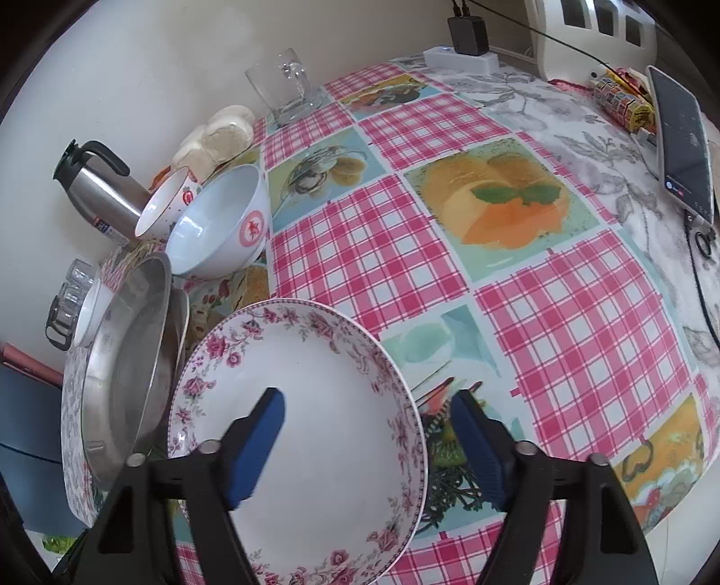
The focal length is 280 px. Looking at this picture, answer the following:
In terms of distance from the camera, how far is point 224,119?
29.7 cm

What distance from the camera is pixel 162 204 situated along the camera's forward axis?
0.961ft

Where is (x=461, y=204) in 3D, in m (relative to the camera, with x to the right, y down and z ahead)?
(0.068, -0.080, 0.175)

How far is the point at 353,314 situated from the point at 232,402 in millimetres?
104

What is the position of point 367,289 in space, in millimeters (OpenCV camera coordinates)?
(2, -17, 173)

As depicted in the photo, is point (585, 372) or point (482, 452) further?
point (585, 372)

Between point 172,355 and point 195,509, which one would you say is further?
point 172,355

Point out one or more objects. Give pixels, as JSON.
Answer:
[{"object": "phone", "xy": [684, 139]}, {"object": "steel plate", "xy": [121, 373]}]

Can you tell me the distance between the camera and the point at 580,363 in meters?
0.113

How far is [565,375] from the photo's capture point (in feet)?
0.377

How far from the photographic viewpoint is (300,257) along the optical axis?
207mm

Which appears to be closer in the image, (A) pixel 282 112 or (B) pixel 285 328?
(B) pixel 285 328

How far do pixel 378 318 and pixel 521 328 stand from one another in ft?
0.274

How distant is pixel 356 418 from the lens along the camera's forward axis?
0.140 m

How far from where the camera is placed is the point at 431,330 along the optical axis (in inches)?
5.95

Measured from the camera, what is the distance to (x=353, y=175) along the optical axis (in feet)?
0.736

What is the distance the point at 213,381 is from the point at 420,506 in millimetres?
159

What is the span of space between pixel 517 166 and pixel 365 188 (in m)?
0.127
